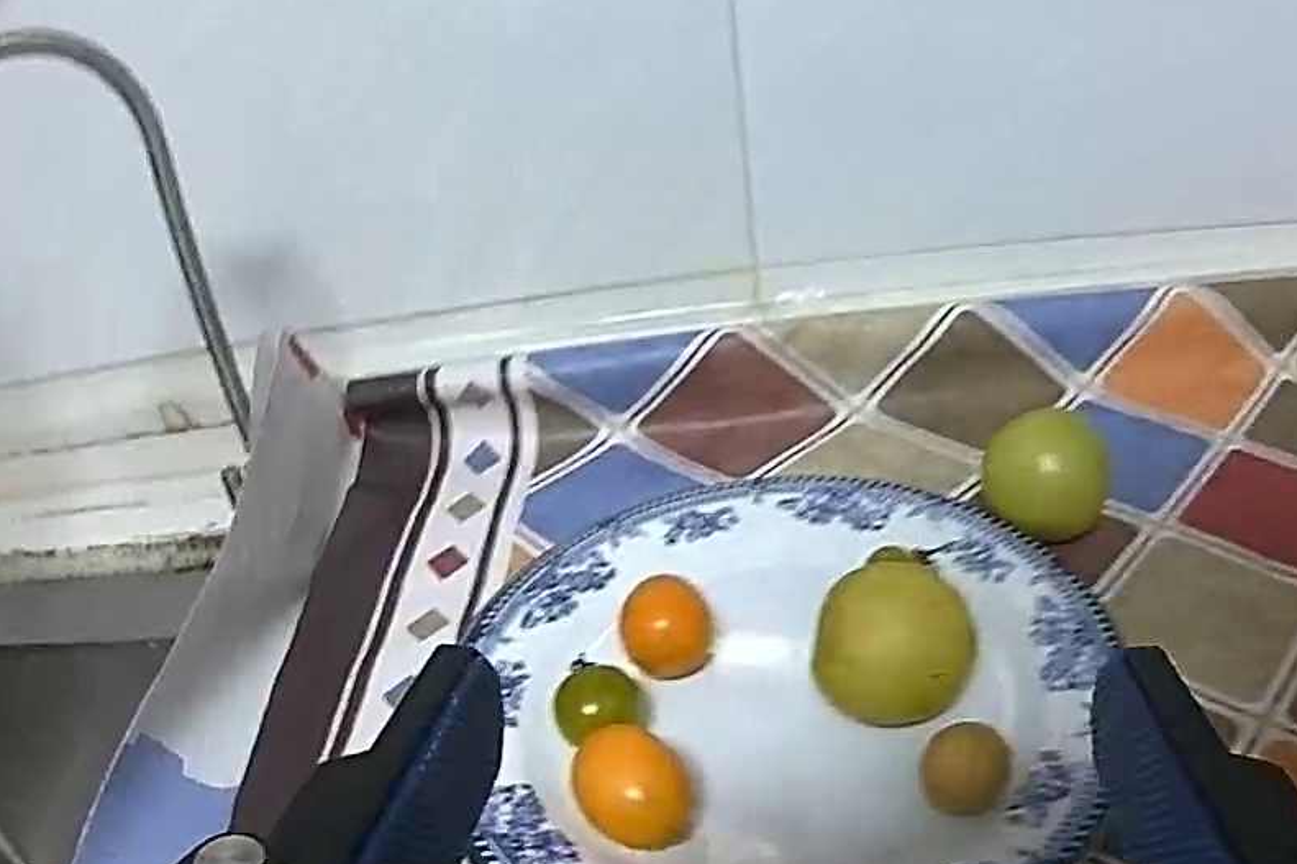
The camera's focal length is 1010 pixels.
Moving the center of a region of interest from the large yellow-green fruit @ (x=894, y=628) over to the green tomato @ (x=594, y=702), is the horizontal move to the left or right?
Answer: left
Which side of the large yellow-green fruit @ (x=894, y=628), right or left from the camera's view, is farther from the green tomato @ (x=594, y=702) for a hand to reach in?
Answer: right
